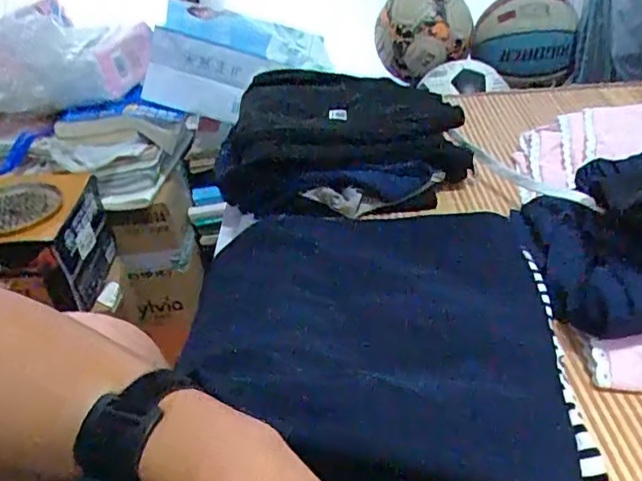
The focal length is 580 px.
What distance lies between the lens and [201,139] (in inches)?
48.12

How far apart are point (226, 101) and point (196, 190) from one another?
22.4 cm

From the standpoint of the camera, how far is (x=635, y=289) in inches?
17.14

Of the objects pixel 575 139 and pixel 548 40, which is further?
pixel 548 40

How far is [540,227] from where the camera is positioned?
556 mm

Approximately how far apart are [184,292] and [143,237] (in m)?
0.151

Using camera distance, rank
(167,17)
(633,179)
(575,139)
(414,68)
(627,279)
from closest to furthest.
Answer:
(627,279) < (633,179) < (575,139) < (414,68) < (167,17)

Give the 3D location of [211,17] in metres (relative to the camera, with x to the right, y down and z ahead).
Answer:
(-0.211, -0.434, 1.138)

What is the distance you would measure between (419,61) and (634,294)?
72.0cm

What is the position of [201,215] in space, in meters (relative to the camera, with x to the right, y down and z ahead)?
(-0.235, -0.050, 1.164)

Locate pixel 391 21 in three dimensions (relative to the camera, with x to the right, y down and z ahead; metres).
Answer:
(0.130, -0.402, 1.056)

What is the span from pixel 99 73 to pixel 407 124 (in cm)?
60.1

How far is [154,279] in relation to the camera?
3.715 feet

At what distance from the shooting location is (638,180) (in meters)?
0.507

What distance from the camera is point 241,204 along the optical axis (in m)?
0.667

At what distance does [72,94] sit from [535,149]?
0.770 meters

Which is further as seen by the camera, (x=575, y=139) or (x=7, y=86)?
(x=7, y=86)

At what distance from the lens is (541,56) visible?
44.57 inches

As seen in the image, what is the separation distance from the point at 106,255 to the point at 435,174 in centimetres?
63.4

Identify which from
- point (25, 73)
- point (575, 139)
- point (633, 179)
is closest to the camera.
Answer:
point (633, 179)

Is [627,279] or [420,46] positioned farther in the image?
[420,46]

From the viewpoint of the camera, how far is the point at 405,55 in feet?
3.487

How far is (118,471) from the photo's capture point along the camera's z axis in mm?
278
